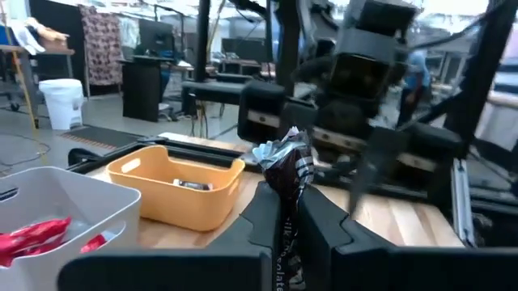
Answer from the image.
Question: Is the brown bar near (285, 169) or the white bin near (60, 103) the nearer one?
Answer: The brown bar.

Question: How long is the white bin near (60, 103) at its longest point in m? Round it.
Answer: 0.7 metres.

